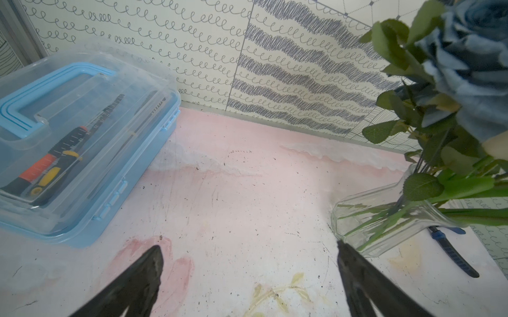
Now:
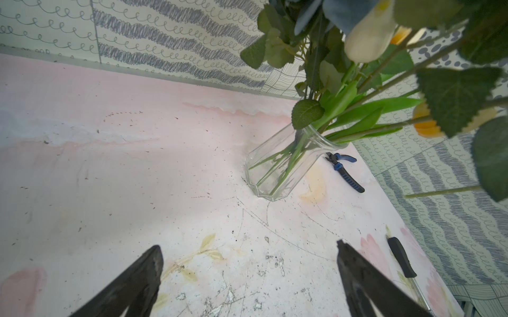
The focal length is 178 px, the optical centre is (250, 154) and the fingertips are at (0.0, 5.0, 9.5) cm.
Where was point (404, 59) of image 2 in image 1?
out of view
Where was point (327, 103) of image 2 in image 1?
[448, 181]
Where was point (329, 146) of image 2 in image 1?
[445, 222]
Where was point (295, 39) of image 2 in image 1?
[420, 128]
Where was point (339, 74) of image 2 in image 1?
[470, 159]
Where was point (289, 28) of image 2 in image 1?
[412, 114]
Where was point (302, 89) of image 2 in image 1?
[411, 157]
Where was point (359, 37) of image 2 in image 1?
[501, 143]
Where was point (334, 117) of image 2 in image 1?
[457, 198]
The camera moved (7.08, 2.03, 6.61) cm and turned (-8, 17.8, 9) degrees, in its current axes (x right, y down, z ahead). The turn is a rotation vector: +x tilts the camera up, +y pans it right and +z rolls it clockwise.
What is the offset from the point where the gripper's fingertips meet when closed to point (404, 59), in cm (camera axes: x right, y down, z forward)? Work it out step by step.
Match in image 1: out of view, so can't triangulate
Depth by eye ≈ 16.0 cm
Right of the camera ≈ 13.9 cm
Down from the camera ≈ -8.1 cm
Offset = (right, down, depth) − fingertips = (13.9, -8.1, 16.0) − (0.0, 5.0, 9.5) = (13.9, -13.1, 6.5) cm
Between the fingers? no
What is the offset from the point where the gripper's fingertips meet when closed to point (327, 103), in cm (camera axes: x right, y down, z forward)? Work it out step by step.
Match in image 1: (448, 181)
Lens distortion: small, but non-square pixels can throw off triangulation
Depth by eye ≈ 20.8 cm
Right of the camera ≈ 9.0 cm
Down from the camera ≈ -5.6 cm
Offset = (right, down, depth) − fingertips = (9.0, -5.6, 20.8) − (0.0, 5.0, 9.5) = (9.0, -10.6, 11.3) cm
Between the fingers? no
